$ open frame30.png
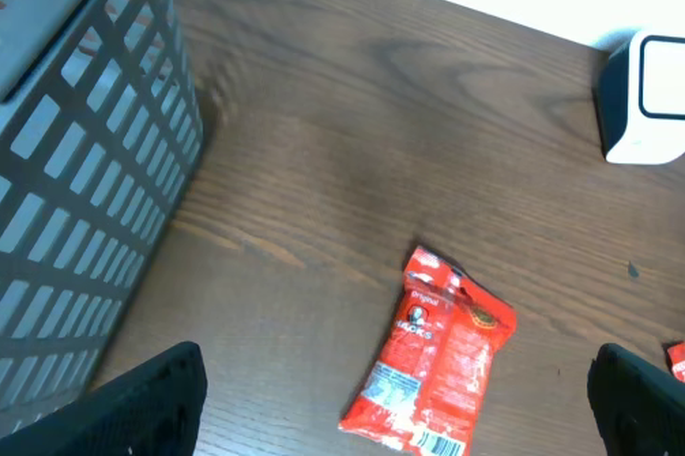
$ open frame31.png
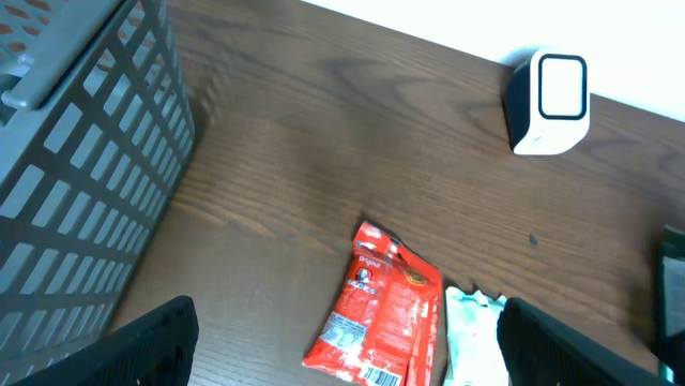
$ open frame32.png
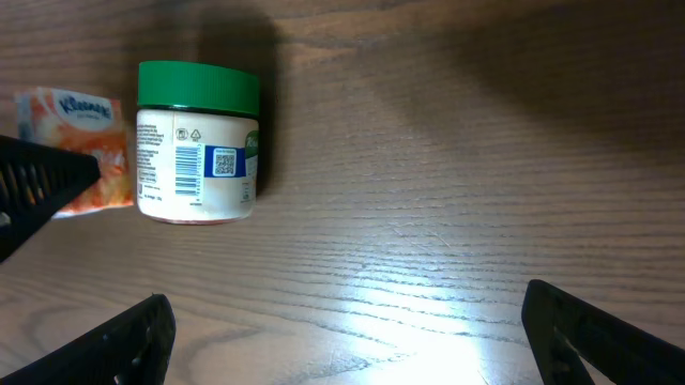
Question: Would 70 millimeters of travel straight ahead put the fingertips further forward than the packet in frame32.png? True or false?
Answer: false

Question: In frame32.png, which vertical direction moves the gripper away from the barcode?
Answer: down

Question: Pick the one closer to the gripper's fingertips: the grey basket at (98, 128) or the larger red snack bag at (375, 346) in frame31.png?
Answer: the grey basket

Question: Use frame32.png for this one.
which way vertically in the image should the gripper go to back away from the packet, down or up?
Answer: down

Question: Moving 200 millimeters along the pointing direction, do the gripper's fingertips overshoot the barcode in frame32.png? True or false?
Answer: true

